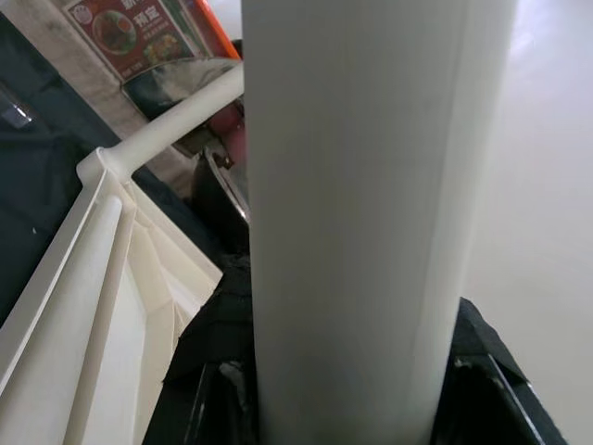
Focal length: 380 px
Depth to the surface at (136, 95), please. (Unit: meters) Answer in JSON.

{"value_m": 0.893}

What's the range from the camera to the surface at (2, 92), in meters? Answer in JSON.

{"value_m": 0.397}

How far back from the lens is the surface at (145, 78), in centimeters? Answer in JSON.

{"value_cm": 88.6}

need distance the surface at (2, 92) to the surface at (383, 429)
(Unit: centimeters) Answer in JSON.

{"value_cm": 50.0}

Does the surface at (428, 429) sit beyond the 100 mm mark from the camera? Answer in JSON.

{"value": false}

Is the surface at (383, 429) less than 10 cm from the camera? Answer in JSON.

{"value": true}

